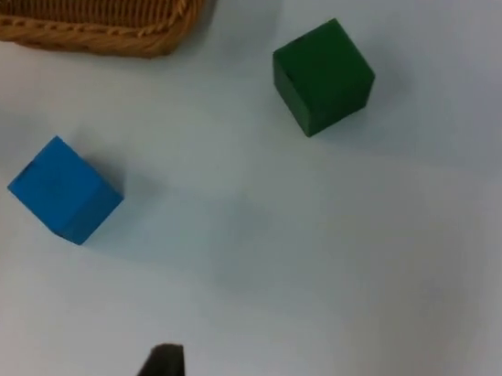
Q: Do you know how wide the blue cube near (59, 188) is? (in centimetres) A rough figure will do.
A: 7
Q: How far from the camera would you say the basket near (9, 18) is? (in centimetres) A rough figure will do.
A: 39
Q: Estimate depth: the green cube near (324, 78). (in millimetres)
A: 365
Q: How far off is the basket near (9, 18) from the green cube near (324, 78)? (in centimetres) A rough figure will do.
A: 22
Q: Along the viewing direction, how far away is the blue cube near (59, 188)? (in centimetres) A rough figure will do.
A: 37
